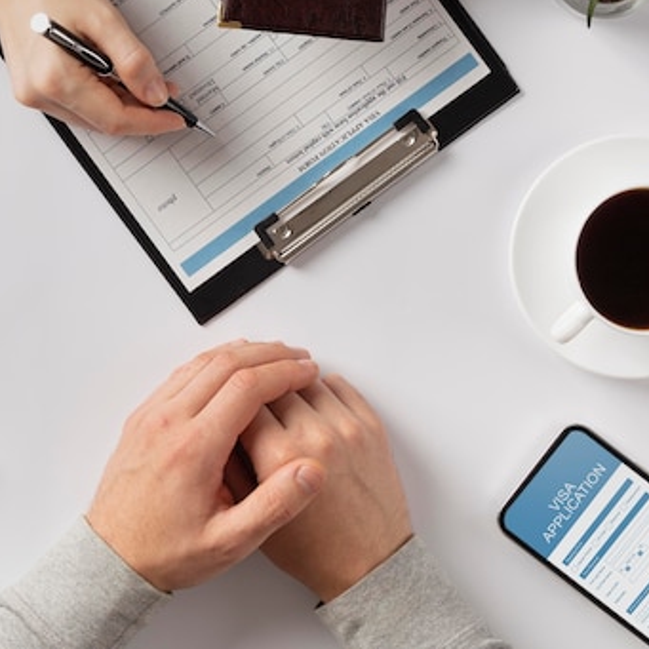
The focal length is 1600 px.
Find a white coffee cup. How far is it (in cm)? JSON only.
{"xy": [642, 265], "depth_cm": 89.1}
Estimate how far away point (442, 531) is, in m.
0.935
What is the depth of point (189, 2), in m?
0.924
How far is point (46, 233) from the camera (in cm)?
94.0
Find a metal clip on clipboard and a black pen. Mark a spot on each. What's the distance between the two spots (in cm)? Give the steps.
Metal clip on clipboard: at (349, 187), depth ≈ 92.0 cm
Black pen: at (101, 63), depth ≈ 88.3 cm
Gap across the image ≈ 15.6 cm
Depth gap = 92.0 − 88.3 = 3.7 cm
Straight-line distance = √(gap across the image² + depth gap²) = √(15.6² + 3.7²) = 16.0 cm
